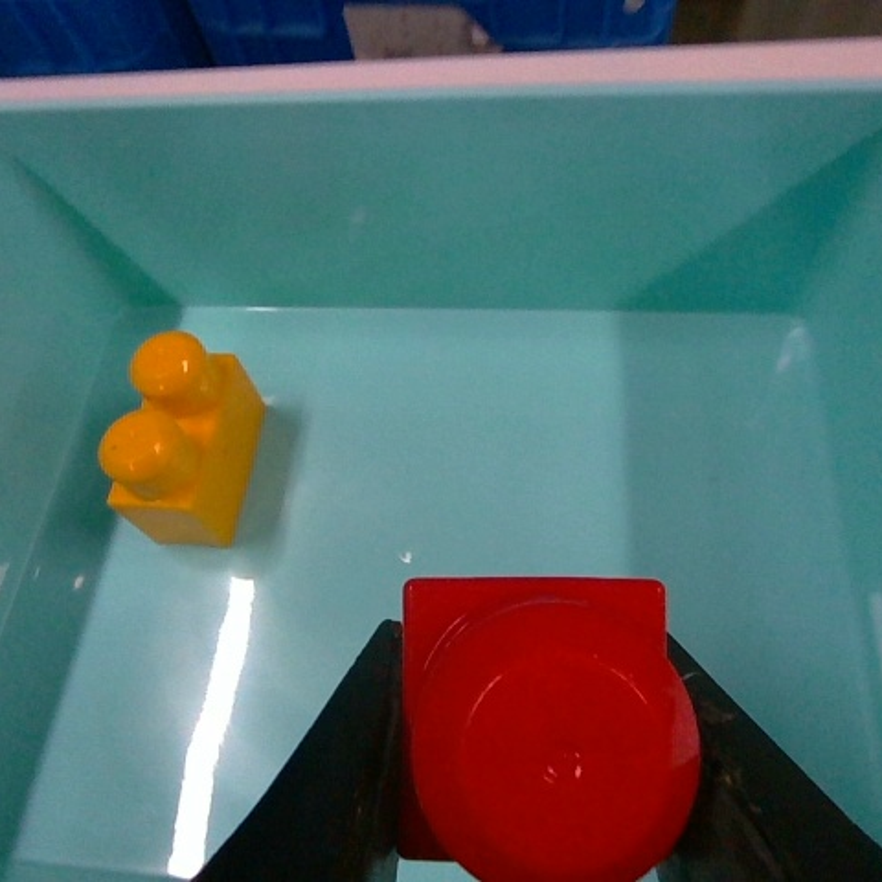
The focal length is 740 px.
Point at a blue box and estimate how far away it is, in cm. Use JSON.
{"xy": [15, 239], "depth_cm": 26.4}
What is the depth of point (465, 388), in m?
0.29
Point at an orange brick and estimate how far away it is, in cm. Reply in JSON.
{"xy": [184, 441], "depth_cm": 23.7}
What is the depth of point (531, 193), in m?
0.25
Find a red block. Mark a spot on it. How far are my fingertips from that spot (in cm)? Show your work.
Where the fingertips would meet: at (512, 627), depth ≈ 10.1 cm
Red block: at (539, 708), depth ≈ 7.0 cm
Forward = object depth − fingertip depth = 7.0 − 10.1 = -3.1 cm
Right of the fingertips ≈ 0.0 cm
Down from the fingertips ≈ 0.1 cm
Straight-line distance = √(forward² + right² + down²) = √((-3.1)² + 0.0² + 0.1²) = 3.1 cm
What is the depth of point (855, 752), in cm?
22.0
